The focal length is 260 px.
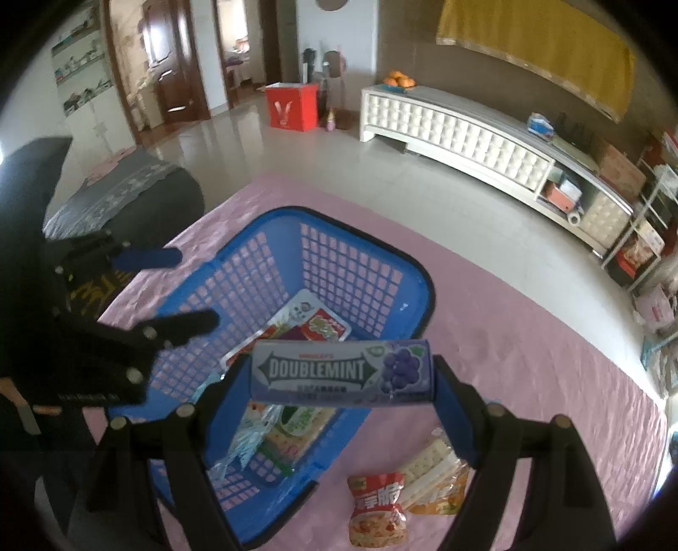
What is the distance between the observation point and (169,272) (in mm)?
359

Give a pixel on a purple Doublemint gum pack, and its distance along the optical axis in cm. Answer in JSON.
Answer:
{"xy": [341, 379], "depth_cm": 9.7}

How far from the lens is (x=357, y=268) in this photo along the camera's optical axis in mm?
247

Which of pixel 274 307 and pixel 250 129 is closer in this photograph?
pixel 274 307

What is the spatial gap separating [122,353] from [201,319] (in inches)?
2.14

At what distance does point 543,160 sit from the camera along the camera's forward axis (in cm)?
90.6

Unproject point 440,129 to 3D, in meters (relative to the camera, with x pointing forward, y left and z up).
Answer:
(1.172, -0.559, 0.889)

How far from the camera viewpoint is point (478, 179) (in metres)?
1.304

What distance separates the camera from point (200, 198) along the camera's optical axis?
2.170 feet

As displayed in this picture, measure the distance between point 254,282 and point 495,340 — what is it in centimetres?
30.9

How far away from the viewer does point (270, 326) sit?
299 mm

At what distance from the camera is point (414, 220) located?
1.106m

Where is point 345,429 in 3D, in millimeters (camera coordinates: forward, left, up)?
(137, -3, -83)

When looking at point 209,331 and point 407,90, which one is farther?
point 407,90

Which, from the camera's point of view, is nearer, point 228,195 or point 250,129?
point 228,195

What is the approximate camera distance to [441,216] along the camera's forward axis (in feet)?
3.681

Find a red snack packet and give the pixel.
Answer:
(377, 513)

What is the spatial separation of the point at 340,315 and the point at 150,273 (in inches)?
13.20

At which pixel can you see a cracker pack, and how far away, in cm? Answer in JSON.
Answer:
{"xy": [432, 471], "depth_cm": 19.5}

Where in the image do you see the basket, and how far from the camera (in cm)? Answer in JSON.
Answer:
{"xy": [420, 276], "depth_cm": 19.8}

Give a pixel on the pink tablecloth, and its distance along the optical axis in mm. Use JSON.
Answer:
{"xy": [530, 382], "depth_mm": 259}

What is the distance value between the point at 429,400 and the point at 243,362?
0.251 ft
